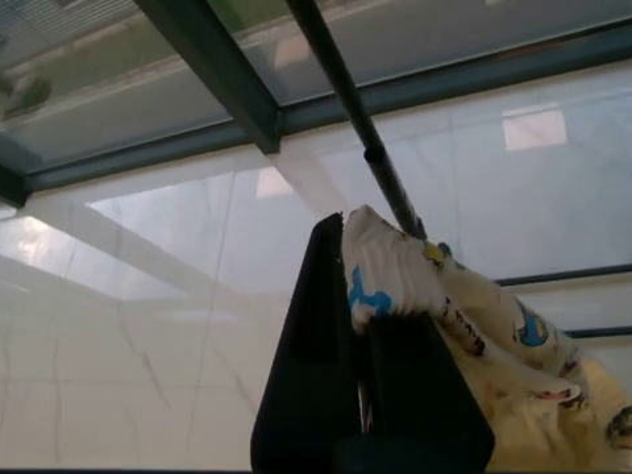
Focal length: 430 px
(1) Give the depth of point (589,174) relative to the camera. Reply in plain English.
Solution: In camera coordinates, point (589,174) has a depth of 1.16 m.
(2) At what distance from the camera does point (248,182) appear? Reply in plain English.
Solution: The camera sees point (248,182) at a depth of 1.57 m.
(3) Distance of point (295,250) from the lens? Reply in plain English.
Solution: Relative to the camera, point (295,250) sits at a depth of 1.40 m.
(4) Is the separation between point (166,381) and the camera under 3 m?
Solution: yes
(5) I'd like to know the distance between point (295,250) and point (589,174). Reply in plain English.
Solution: The distance of point (295,250) from point (589,174) is about 0.85 m.
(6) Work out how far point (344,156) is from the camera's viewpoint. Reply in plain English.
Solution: Looking through the camera, point (344,156) is about 1.46 m away.
